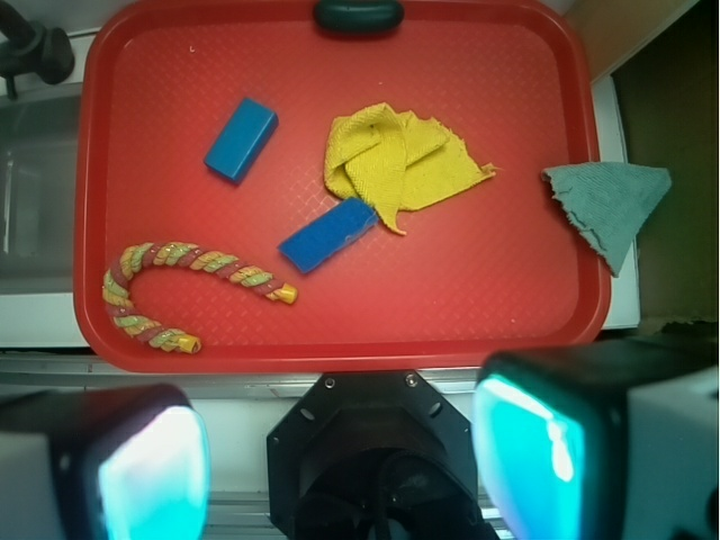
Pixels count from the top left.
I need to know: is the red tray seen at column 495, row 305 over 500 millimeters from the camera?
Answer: No.
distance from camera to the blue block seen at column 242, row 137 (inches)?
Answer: 10.9
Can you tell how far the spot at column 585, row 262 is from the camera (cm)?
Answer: 28.7
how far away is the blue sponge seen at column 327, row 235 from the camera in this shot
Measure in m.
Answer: 0.269
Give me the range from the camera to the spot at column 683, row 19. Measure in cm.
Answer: 22.0
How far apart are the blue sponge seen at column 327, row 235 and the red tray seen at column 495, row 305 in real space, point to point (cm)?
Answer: 14.1
